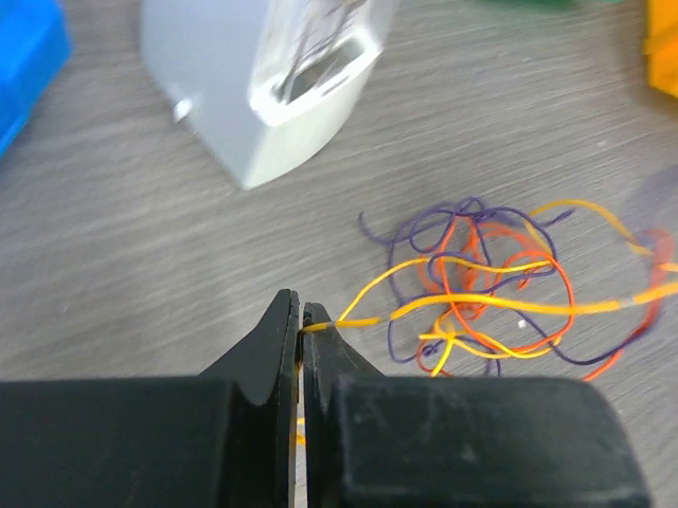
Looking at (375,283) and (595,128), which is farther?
(595,128)

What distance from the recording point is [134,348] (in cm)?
22.3

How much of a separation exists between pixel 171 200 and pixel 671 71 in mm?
404

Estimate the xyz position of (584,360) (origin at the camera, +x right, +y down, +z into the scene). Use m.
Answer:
(0.169, 0.074, 0.326)

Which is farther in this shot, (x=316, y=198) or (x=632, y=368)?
(x=632, y=368)

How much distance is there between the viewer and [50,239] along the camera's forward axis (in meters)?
0.218

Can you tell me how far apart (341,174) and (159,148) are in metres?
0.108

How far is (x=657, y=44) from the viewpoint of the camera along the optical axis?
40.3cm

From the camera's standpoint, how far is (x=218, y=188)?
10.04 inches

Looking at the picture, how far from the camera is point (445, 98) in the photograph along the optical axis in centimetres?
32.8

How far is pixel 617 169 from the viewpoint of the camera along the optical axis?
1.238ft

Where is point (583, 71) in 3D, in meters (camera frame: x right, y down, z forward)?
(0.200, -0.150, 0.387)

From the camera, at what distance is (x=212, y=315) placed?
0.240 metres

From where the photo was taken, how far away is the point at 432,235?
30.1 cm

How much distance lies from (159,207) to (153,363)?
82mm

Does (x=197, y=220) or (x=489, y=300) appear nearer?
(x=197, y=220)

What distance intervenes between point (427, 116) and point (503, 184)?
73 mm
